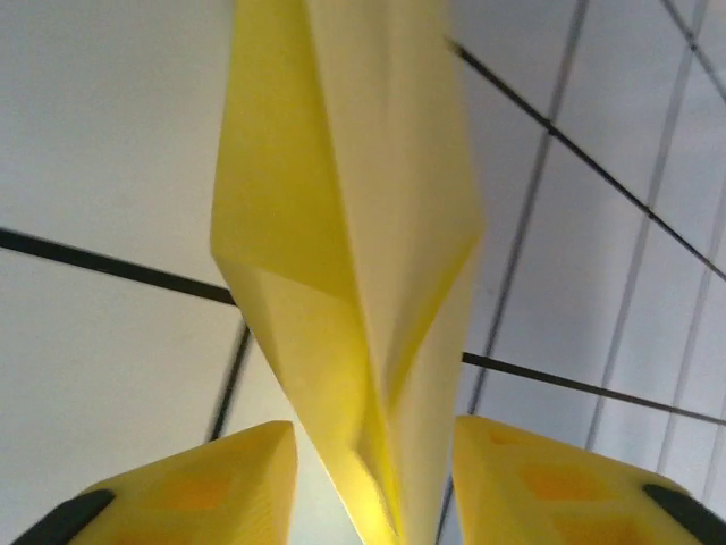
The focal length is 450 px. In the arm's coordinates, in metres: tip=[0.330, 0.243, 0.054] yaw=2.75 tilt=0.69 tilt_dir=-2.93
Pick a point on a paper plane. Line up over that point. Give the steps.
Paper plane: at (352, 261)
Where the gripper would land: (297, 394)
Gap right in the image ≈ 0.018 m
Gap up in the image ≈ 0.035 m
Image right, in the arm's axes = (cos(yaw), sin(yaw)) = (cos(2.75), sin(2.75)) = (-0.924, 0.382)
Image up, in the arm's axes = (-sin(yaw), cos(yaw)) = (-0.382, -0.924)
Move = gap right × image right + gap up × image up = 0.018 × (-0.924, 0.382) + 0.035 × (-0.382, -0.924) = (-0.030, -0.025) m
Target = tip + move = (0.330, 0.243) + (-0.030, -0.025) = (0.300, 0.218) m
Distance to move = √((-0.030)² + (-0.025)²) = 0.039 m
Lined up to begin with (within 0.02 m)? 0.039 ≥ 0.02, so no
